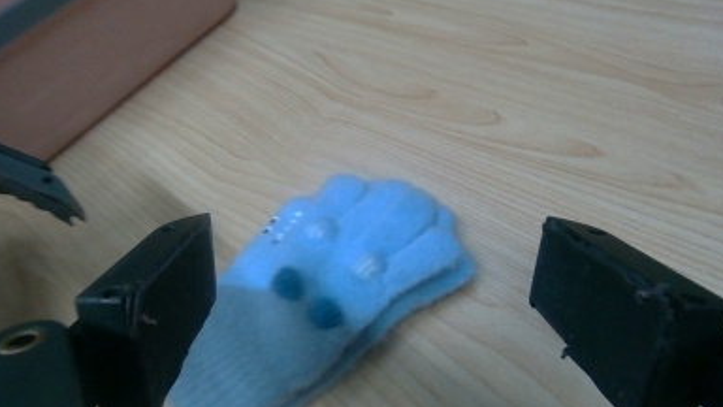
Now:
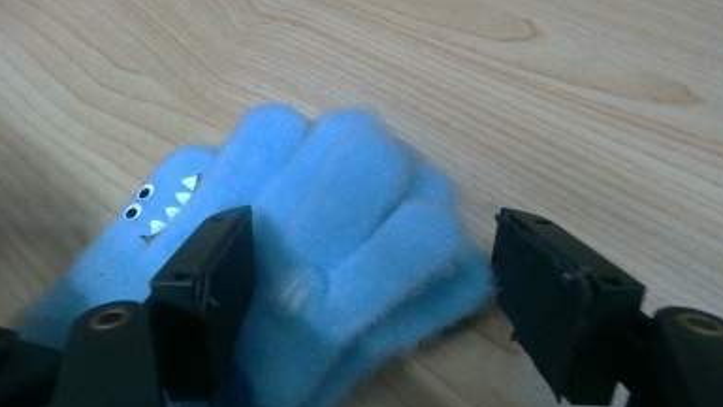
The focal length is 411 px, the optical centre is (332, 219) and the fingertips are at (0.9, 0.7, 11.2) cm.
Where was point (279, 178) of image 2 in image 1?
[348, 214]
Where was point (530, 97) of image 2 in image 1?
[496, 158]
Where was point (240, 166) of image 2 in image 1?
[324, 208]
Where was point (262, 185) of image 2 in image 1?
[337, 218]
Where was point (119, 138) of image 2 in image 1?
[240, 199]
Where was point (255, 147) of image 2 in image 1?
[332, 198]
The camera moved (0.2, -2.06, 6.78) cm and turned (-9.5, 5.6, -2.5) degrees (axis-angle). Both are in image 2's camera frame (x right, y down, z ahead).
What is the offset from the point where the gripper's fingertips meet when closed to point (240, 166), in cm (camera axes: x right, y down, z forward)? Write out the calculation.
In image 1: (324, 208)
Lens distortion: small
Corrected for the turn = (324, 208) rotated by (9.5, -5.6, 2.5) degrees = (285, 137)
Parallax in x = 285 - 240 = 45 px
Pixels from centre = 285 - 332 = -47 px
Depth = (focal length * move right - pixels from centre * move ahead) / parallax = (411 * 0.2 - (-47) * 6.78) / 45 = (82.2 - (-318.66)) / 45 = 400.86 / 45 = 8.9 cm
Right of the camera = (x - centre x) * depth / focal length = (240 - 332) * 8.9 / 411 = -2.0 cm
Down from the camera = (y - centre y) * depth / focal length = (166 - 219) * 8.9 / 411 = -1.1 cm
From the fingertips = (right, down, depth) - fingertips = (-2.0, -1.1, 8.9) - (0.9, 0.7, 11.2) = (-2.9, -1.8, -2.3) cm
Between the fingers? no
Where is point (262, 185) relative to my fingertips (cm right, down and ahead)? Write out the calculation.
In image 1: (337, 218)
Lens distortion: small
Corrected for the turn = (337, 218) rotated by (9.5, -5.6, 2.5) degrees = (298, 148)
Parallax in y = 148 - 185 = -37 px
Pixels from centre = 148 - 219 = -71 px
Depth = (focal length * move down - pixels from centre * move ahead) / parallax = (411 * (-2.06) - (-71) * 6.78) / (-37) = (-846.66 - (-481.38)) / (-37) = -365.28 / (-37) = 9.9 cm
Right of the camera = (x - centre x) * depth / focal length = (262 - 332) * 9.9 / 411 = -1.7 cm
Down from the camera = (y - centre y) * depth / focal length = (185 - 219) * 9.9 / 411 = -0.8 cm
From the fingertips = (right, down, depth) - fingertips = (-1.7, -0.8, 9.9) - (0.9, 0.7, 11.2) = (-2.6, -1.5, -1.3) cm
Between the fingers? no
